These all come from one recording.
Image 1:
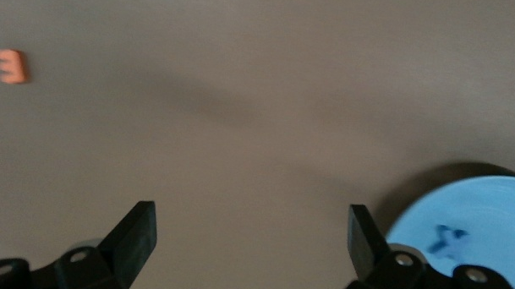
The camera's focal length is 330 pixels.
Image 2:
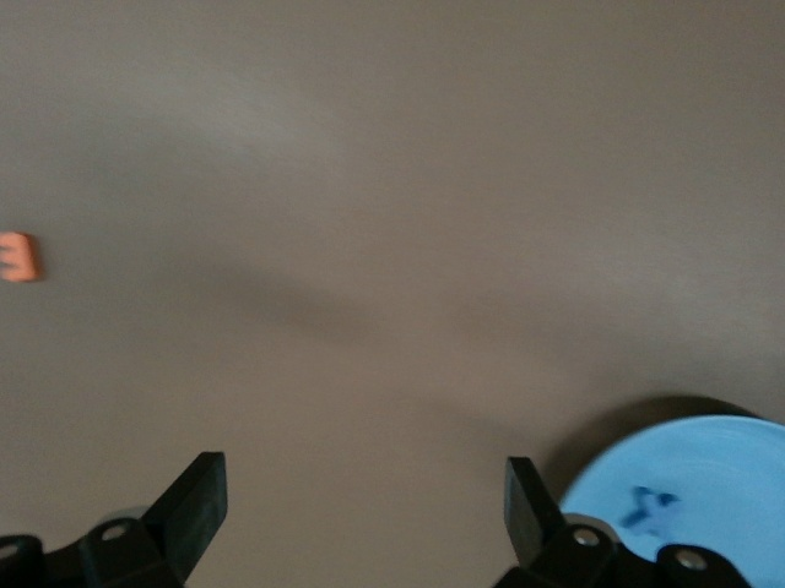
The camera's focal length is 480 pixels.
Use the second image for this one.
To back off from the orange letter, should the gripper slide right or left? right
